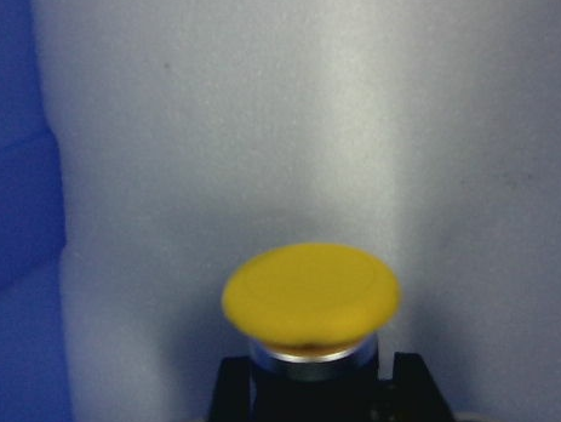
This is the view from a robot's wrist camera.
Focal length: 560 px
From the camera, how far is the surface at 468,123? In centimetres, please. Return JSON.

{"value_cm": 14.0}

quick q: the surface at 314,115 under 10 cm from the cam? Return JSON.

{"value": false}

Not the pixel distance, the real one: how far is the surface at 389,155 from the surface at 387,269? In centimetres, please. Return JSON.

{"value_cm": 3.0}

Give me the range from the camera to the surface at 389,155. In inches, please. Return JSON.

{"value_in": 5.7}

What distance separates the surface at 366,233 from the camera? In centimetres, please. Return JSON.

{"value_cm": 15.1}

